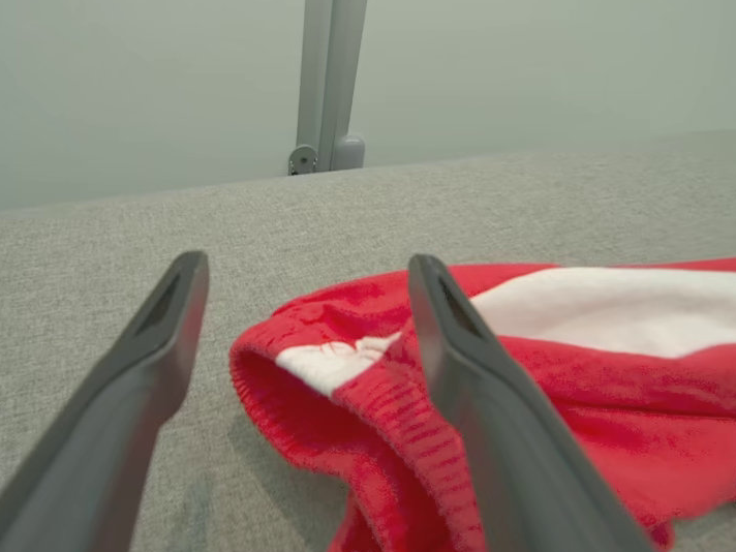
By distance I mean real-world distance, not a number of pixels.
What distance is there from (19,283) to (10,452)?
0.280 ft

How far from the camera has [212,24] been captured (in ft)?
1.549

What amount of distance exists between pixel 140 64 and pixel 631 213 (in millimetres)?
442

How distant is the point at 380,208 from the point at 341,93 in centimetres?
35.3

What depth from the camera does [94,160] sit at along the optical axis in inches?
19.88

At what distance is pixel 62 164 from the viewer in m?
0.493

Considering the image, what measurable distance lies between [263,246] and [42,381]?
0.114 m

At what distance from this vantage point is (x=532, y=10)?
0.626 metres

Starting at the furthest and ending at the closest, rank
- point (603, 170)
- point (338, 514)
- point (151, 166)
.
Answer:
1. point (151, 166)
2. point (603, 170)
3. point (338, 514)

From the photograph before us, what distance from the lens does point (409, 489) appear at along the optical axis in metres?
0.103

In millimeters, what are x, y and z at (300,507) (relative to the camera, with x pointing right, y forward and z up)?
(-20, 148, -67)

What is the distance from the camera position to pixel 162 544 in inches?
5.23

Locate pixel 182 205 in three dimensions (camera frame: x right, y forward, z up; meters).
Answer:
(-0.104, 0.271, 0.040)

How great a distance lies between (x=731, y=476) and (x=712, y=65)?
2.924 ft

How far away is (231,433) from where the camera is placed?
0.161m

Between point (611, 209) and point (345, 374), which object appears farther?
point (611, 209)

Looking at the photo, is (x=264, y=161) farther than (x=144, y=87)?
Yes

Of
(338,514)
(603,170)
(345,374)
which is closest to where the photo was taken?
(345,374)

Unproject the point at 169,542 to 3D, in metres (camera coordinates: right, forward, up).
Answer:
(-0.053, 0.134, -0.072)

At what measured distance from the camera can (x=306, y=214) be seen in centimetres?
27.6

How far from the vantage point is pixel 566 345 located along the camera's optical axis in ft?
0.417

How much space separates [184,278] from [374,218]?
7.64 inches

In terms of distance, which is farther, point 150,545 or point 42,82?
point 42,82
